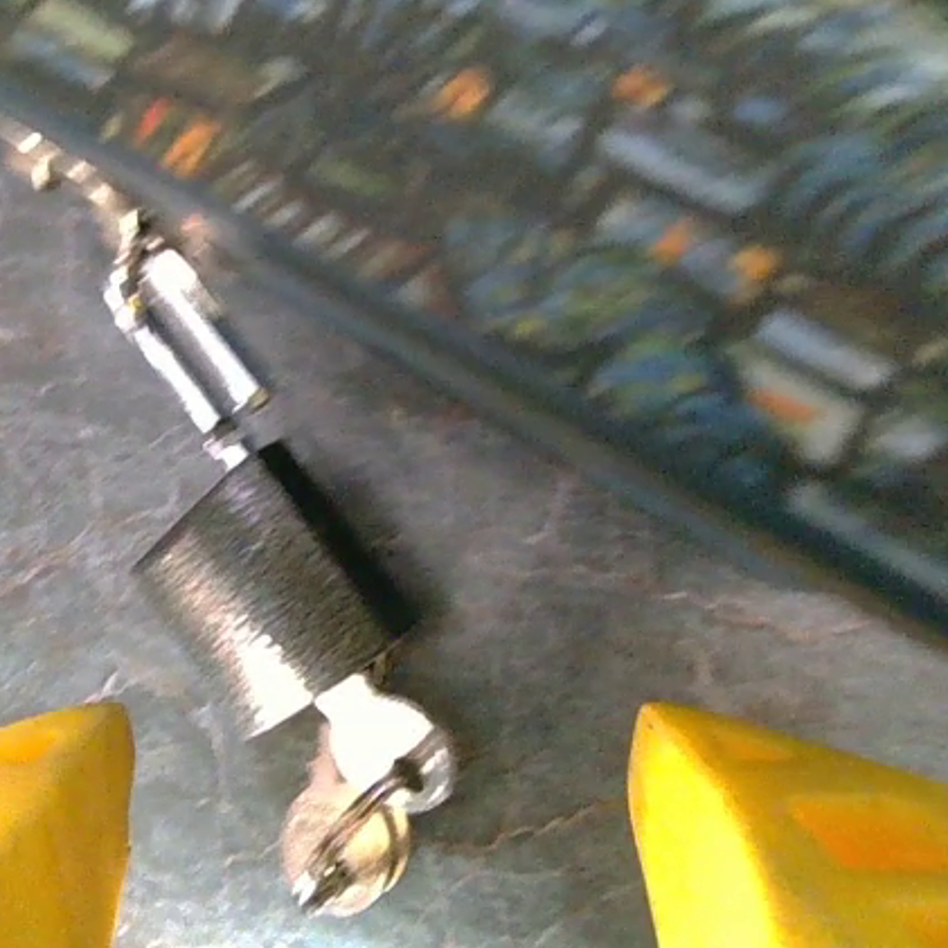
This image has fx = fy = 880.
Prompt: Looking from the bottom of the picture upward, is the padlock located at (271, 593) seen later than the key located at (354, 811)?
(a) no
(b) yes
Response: b

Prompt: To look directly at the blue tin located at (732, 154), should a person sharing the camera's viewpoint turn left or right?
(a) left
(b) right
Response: b

